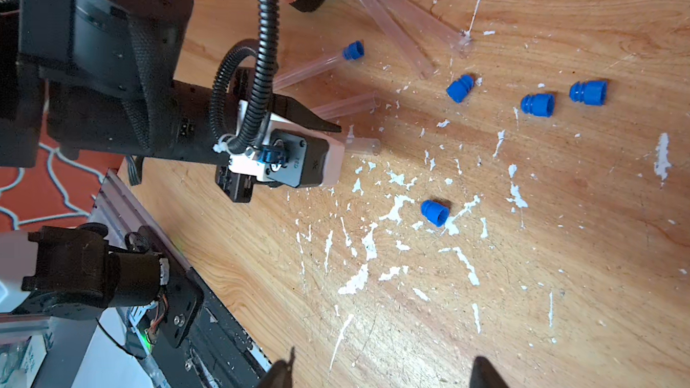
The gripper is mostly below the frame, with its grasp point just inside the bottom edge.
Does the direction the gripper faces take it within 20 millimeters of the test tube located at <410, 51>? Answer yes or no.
No

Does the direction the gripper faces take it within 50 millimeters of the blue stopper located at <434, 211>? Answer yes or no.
No

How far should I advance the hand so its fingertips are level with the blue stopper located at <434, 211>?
17.7 centimeters

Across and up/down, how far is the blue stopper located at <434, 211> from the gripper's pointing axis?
Right by 4.1 centimeters; down by 5.7 centimeters

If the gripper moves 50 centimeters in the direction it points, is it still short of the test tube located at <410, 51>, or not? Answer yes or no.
No

